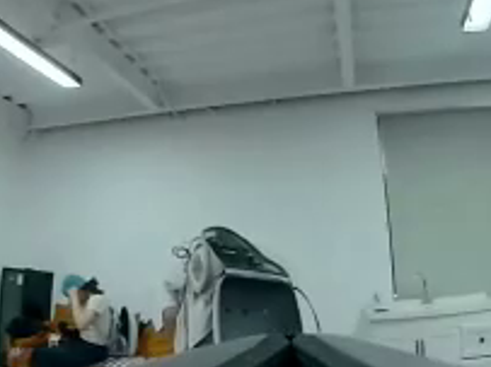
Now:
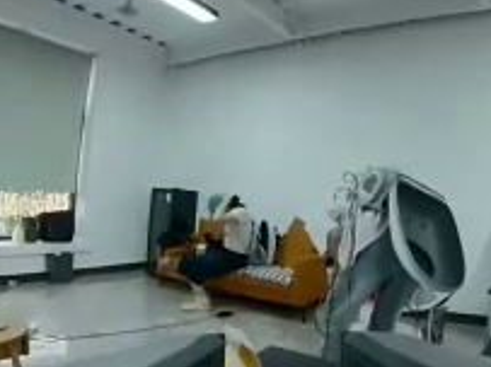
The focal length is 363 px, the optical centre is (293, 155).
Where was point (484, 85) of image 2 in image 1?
[347, 162]
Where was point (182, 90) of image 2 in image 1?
[41, 158]
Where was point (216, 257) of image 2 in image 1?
[72, 349]
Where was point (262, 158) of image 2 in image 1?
[124, 236]
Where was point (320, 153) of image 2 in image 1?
[184, 231]
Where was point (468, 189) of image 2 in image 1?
[328, 265]
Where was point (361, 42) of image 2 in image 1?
[229, 118]
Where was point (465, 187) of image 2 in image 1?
[325, 262]
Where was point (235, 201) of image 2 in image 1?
[93, 285]
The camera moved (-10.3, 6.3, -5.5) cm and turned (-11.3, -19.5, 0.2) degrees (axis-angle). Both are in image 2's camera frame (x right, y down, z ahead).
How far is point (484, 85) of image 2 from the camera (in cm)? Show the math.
Match in image 1: (347, 162)
Lens distortion: too large to triangulate
Depth ≈ 289.9 cm
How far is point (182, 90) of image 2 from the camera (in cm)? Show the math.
Match in image 1: (41, 158)
Lens distortion: too large to triangulate
Depth ≈ 448.3 cm
